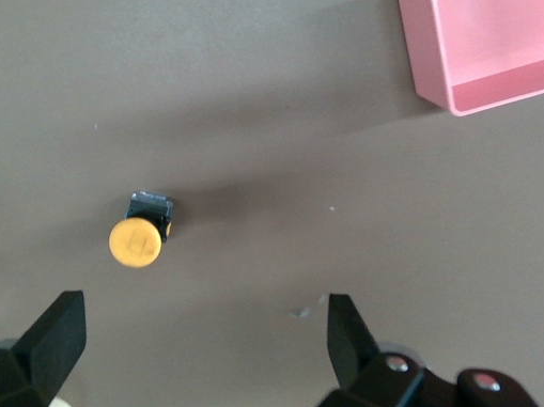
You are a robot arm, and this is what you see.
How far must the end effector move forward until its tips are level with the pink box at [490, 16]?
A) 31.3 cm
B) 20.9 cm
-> B) 20.9 cm
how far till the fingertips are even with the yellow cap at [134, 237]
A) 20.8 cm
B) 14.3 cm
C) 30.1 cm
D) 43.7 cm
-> B) 14.3 cm
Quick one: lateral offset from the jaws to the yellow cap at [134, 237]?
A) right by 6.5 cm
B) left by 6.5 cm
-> B) left by 6.5 cm
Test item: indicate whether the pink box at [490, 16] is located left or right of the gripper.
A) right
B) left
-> A) right
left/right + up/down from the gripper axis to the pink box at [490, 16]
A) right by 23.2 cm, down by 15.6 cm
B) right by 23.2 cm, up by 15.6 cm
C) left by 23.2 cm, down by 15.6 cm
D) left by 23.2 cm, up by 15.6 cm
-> B) right by 23.2 cm, up by 15.6 cm
